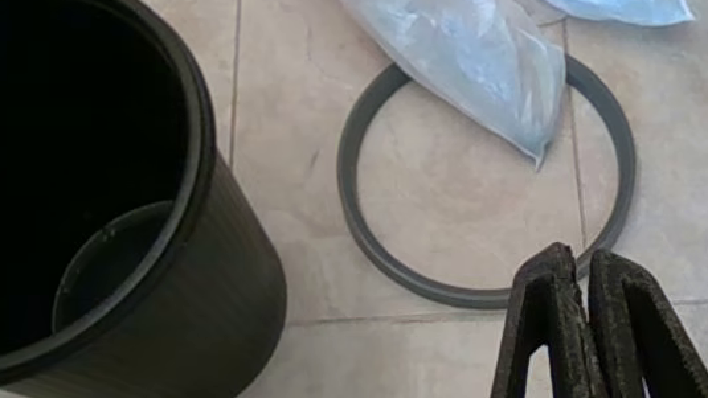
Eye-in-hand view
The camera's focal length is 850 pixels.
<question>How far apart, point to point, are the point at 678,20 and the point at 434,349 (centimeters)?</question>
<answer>They're about 35.5 cm apart.</answer>
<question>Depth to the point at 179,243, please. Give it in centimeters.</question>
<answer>Maybe 47.1 cm.</answer>
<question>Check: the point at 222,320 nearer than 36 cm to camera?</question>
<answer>No</answer>
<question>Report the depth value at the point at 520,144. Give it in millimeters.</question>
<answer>Close to 729 mm.</answer>
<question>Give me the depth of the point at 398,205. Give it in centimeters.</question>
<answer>The depth is 74.5 cm.</answer>
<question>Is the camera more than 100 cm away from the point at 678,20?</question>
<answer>No</answer>
